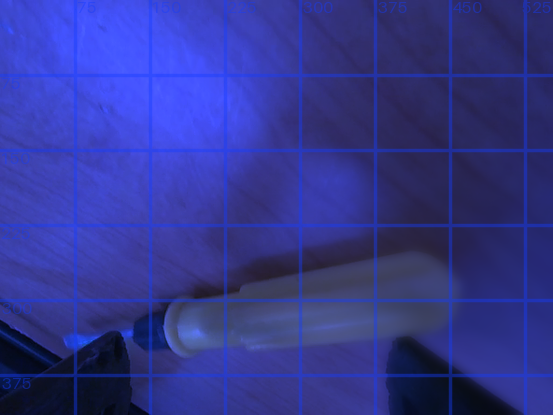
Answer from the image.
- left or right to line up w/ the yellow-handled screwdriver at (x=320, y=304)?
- Horizontally, the yellow-handled screwdriver at (x=320, y=304) is offset from the gripper to the right.
